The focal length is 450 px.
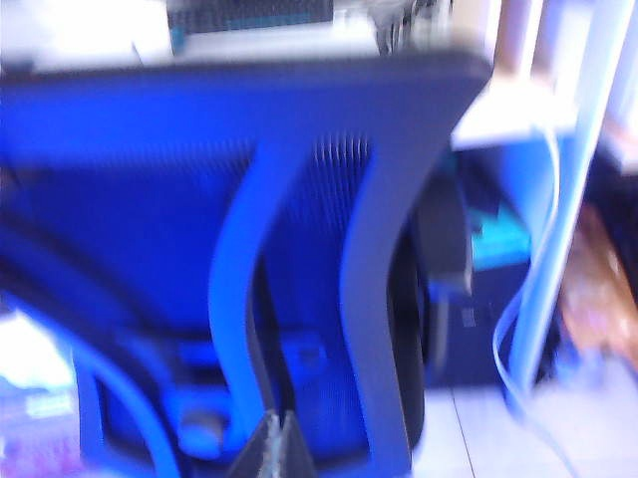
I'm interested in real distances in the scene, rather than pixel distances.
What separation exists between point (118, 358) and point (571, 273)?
952mm

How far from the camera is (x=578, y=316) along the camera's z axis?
97.8 cm

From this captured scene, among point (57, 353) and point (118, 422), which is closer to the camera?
point (118, 422)

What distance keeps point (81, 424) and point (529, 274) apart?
0.778m

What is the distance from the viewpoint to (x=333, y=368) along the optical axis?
0.515m

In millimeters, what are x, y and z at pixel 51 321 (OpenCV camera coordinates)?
(-263, 81, 439)

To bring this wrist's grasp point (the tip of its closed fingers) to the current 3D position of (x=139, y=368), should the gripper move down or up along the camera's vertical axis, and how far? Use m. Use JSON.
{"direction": "down", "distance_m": 0.106}

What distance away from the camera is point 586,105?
659mm

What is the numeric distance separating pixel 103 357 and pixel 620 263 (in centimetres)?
107.5

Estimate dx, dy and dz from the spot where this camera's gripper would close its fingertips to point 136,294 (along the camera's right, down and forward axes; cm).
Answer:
(-19.0, 2.3, 38.3)

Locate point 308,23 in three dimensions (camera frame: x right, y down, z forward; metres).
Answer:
(-0.035, -0.465, 0.987)

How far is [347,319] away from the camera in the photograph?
39.2 centimetres

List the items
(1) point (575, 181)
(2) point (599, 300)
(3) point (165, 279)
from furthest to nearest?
(2) point (599, 300) → (1) point (575, 181) → (3) point (165, 279)

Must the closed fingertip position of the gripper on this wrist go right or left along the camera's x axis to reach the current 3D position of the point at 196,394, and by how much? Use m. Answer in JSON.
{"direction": "left", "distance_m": 0.131}

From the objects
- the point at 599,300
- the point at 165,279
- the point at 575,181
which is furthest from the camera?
the point at 599,300

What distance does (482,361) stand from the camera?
1.038m

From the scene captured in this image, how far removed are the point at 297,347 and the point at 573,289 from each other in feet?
2.499

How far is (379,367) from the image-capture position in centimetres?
43.8

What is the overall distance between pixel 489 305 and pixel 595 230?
1.189ft

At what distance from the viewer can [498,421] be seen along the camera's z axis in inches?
41.27

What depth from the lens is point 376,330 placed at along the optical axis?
40.5 centimetres

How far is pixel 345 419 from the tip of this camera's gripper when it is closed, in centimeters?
48.4

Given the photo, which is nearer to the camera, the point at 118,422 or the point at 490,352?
the point at 118,422

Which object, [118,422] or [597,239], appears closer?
[118,422]

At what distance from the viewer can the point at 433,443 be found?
102.4 cm

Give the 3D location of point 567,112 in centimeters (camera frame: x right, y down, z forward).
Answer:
(36.4, -18.8, 68.2)

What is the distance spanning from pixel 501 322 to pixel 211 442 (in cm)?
67.9
